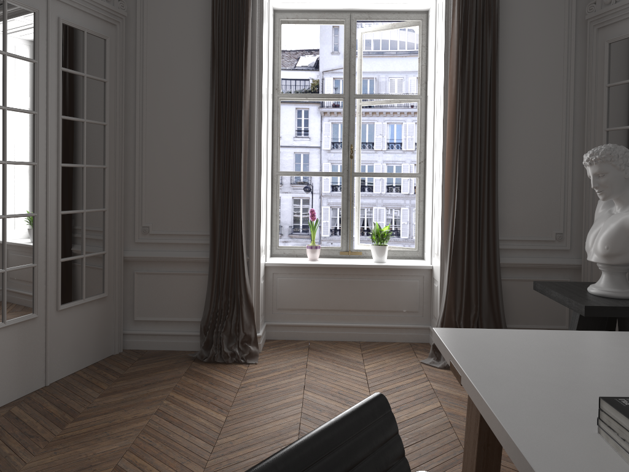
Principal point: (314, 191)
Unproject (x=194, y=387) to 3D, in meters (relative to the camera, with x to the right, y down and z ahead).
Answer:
(-0.82, 1.33, 3.70)

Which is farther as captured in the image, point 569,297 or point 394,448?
point 569,297

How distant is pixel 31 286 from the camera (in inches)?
140

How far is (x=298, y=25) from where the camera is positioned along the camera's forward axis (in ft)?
26.1

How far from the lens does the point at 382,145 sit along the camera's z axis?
26.1 ft

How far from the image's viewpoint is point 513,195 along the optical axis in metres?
4.43

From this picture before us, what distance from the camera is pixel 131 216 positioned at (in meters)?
4.51

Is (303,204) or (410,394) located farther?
(303,204)

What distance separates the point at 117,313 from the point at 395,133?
192 inches

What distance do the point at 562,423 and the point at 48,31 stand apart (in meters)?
3.69

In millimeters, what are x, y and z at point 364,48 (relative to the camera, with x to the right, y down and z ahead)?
(734, -2105, 7960)

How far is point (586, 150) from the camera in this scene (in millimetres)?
4297

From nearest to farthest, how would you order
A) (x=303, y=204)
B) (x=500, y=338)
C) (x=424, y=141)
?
(x=500, y=338), (x=424, y=141), (x=303, y=204)

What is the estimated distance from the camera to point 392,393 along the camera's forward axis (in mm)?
3651

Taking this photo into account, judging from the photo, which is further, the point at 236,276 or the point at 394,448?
the point at 236,276

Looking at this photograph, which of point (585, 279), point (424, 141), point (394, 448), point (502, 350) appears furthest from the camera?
point (424, 141)

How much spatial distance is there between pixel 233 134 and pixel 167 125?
572mm

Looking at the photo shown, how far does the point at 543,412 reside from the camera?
159 centimetres

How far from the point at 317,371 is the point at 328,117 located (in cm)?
464

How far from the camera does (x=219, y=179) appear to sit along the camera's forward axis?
4401 millimetres

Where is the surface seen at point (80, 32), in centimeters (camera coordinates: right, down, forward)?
(-170, -116, 395)

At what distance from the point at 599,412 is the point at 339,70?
22.8 feet

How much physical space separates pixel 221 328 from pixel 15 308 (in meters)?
1.50
